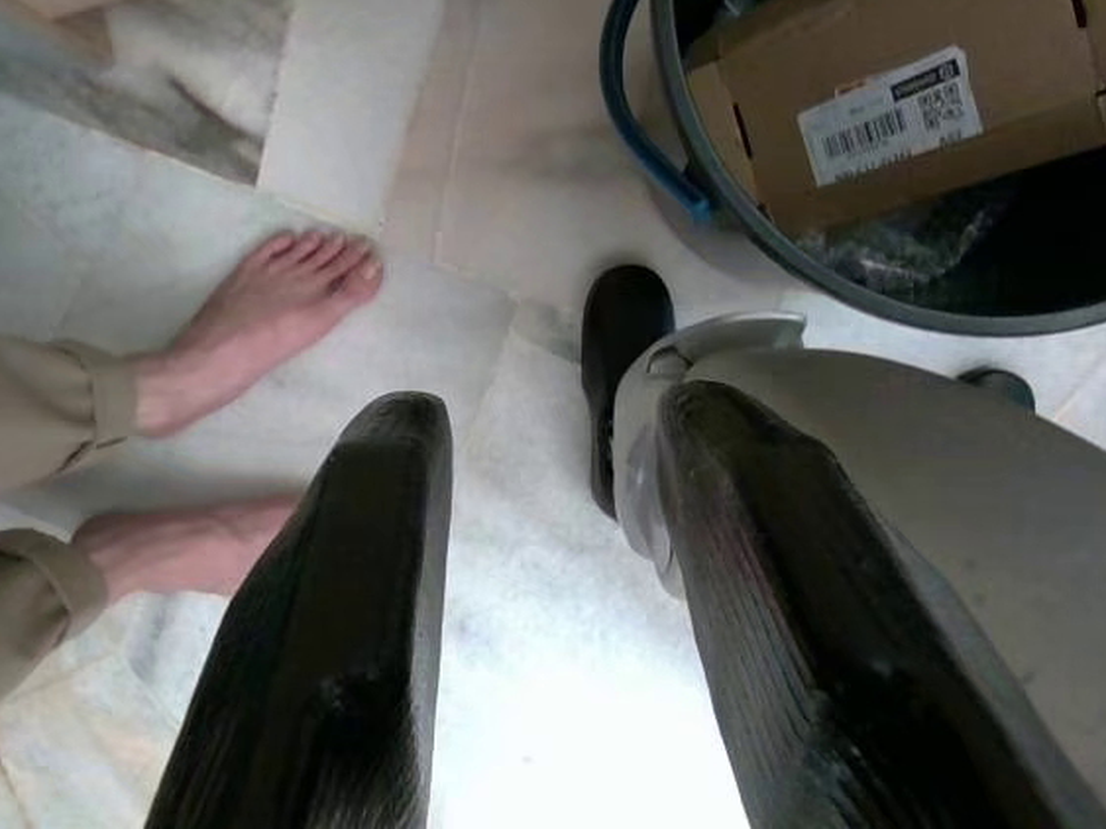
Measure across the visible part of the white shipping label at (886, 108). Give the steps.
True size ≈ 5.0 cm
Opposite edges: (876, 77), (904, 158)
Apparent size = √((904 − 876)² + (158 − 77)²) = 86 px
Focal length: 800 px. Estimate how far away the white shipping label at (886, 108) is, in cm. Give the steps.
Distance from the camera = focal length × true size / apparent size = 800 × 5.0 / 86 = 46.5 cm
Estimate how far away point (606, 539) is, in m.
0.636
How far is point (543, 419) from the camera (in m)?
0.637
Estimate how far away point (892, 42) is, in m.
0.443
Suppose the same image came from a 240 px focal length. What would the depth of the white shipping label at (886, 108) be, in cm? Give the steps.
Distance from the camera = focal length × true size / apparent size = 240 × 5.0 / 86 = 14.0 cm
